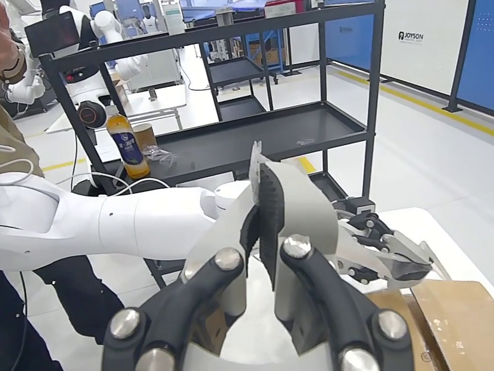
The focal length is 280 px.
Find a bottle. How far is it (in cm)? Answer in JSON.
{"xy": [125, 143], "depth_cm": 71.8}
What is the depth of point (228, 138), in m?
0.90
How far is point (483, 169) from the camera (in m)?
1.74
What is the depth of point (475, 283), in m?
0.37
